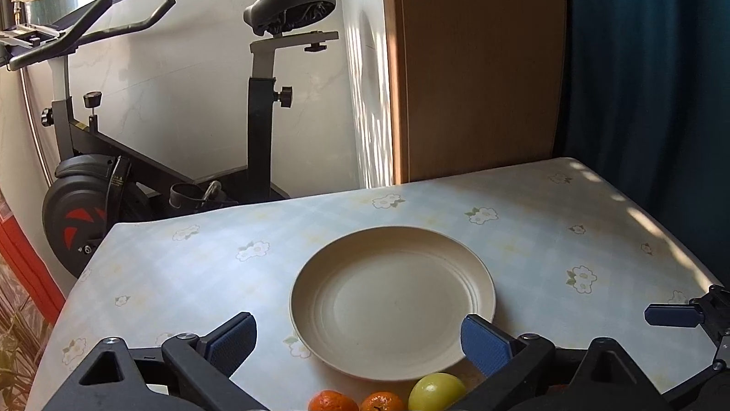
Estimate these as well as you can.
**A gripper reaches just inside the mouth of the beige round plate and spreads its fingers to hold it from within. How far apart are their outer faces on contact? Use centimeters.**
18

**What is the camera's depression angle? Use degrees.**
32

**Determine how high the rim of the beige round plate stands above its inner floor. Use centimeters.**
2

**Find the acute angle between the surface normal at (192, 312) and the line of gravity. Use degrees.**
0

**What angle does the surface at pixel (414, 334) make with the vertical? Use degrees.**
89

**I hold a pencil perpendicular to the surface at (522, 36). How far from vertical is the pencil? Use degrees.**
89

